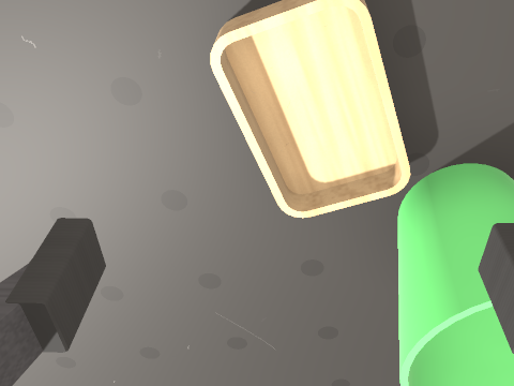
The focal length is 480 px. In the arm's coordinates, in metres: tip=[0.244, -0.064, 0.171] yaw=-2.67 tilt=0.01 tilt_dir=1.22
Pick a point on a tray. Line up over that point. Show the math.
Tray: pixel (313, 103)
Going straight down, the gripper lands at: (297, 95)
Offset right in the image ≈ 0.006 m
Offset up in the image ≈ -0.003 m
Image right, in the arm's axes = (cos(yaw), sin(yaw)) = (cos(-2.67), sin(-2.67)) = (-0.891, -0.454)
Image up, in the arm's axes = (-sin(yaw), cos(yaw)) = (0.454, -0.891)
Move = offset right × image right + offset up × image up = 0.006 × (-0.891, -0.454) + (-0.003) × (0.454, -0.891) = (-0.007, 0.000) m
Target = tip + move = (0.244, -0.064) + (-0.007, 0.000) = (0.237, -0.064) m
Distance to move = √((-0.007)² + 0.000²) = 0.007 m
Lined up already (within 0.02 m)? 0.007 < 0.02, so yes
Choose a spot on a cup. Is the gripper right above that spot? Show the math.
Cup: pixel (455, 288)
Going straight down, the gripper lands at: (297, 95)
Offset right in the image ≈ 0.055 m
Offset up in the image ≈ -0.034 m
Image right, in the arm's axes = (cos(yaw), sin(yaw)) = (cos(-2.67), sin(-2.67)) = (-0.891, -0.454)
Image up, in the arm's axes = (-sin(yaw), cos(yaw)) = (0.454, -0.891)
Move = offset right × image right + offset up × image up = 0.055 × (-0.891, -0.454) + (-0.034) × (0.454, -0.891) = (-0.064, 0.005) m
Target = tip + move = (0.244, -0.064) + (-0.064, 0.005) = (0.180, -0.059) m
Distance to move = √((-0.064)² + 0.005²) = 0.064 m
Lined up (within 0.02 m)? 0.064 ≥ 0.02, so no
